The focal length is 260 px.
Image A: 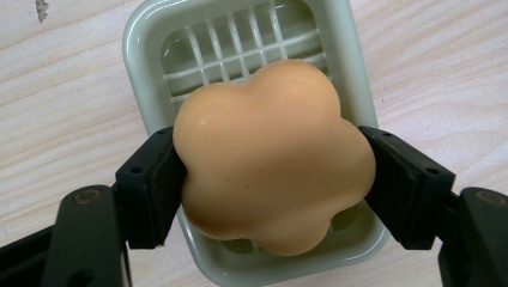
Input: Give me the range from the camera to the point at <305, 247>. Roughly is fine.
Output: About 8 cm
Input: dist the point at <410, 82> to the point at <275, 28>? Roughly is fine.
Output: About 7 cm
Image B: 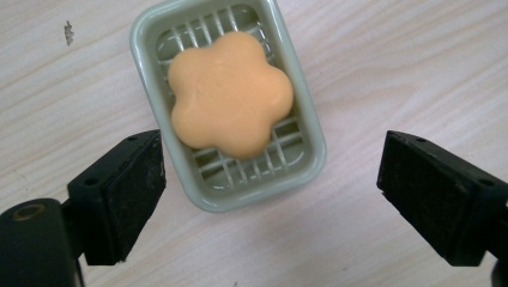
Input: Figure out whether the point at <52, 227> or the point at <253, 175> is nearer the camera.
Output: The point at <52, 227>
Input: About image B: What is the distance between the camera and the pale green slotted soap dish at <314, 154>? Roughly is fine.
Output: About 15 cm
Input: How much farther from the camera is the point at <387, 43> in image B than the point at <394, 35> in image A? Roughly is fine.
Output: 5 cm
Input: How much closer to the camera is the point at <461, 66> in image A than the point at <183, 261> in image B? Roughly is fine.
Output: 6 cm
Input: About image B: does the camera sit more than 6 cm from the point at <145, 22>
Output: Yep
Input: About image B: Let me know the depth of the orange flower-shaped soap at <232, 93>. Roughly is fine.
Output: About 13 cm
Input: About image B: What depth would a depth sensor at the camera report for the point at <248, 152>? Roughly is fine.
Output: About 14 cm
